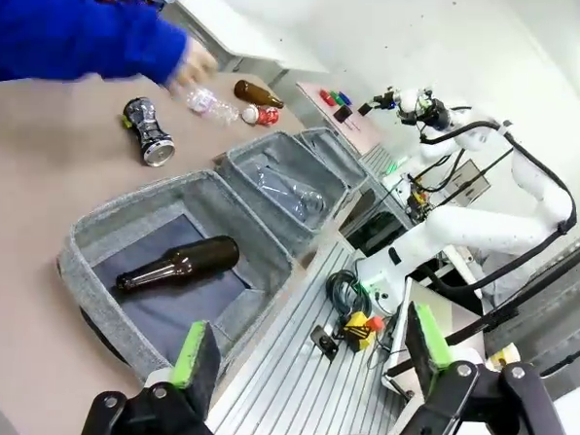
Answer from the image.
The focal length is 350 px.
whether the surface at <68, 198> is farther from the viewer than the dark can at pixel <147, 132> no
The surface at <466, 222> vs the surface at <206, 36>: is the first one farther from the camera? no
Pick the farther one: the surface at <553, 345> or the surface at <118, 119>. surface at <553, 345>
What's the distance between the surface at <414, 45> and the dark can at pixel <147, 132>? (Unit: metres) 3.504
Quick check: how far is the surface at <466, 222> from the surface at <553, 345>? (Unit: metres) 2.907
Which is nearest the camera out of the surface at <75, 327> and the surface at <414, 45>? surface at <75, 327>
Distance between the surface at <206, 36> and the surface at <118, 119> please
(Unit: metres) 1.000
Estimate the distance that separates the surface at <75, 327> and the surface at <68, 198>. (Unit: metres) 0.184
